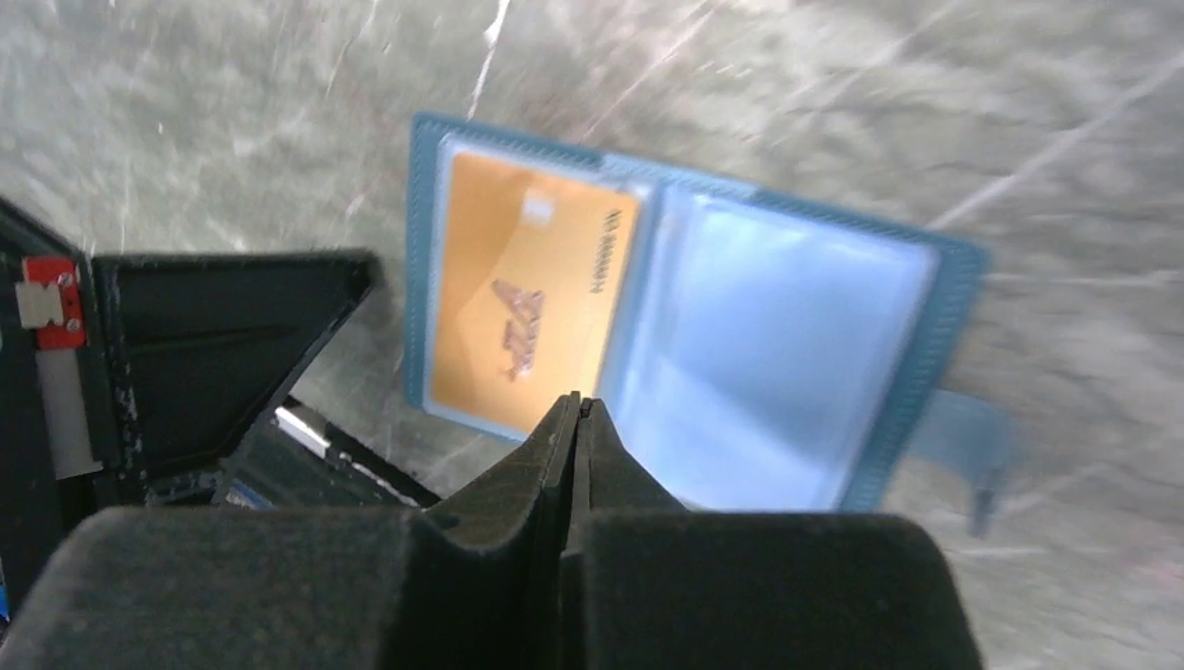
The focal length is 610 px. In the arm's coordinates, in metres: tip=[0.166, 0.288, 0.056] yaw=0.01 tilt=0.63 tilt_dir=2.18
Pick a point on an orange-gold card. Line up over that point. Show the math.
Orange-gold card: at (541, 226)
Where the gripper would land: (631, 354)
Error right in the image ≈ -0.026 m
Error up in the image ≈ 0.038 m
Image right, in the arm's axes = (cos(yaw), sin(yaw)) = (cos(0.01), sin(0.01)) = (1.000, 0.010)
Image up, in the arm's axes = (-sin(yaw), cos(yaw)) = (-0.010, 1.000)
Move = error right × image right + error up × image up = -0.026 × (1.000, 0.010) + 0.038 × (-0.010, 1.000) = (-0.026, 0.038) m
Target = tip + move = (0.166, 0.288) + (-0.026, 0.038) = (0.140, 0.326) m
Length of the move = √((-0.026)² + 0.038²) = 0.046 m
Already lined up (within 0.02 m)? 0.046 ≥ 0.02, so no
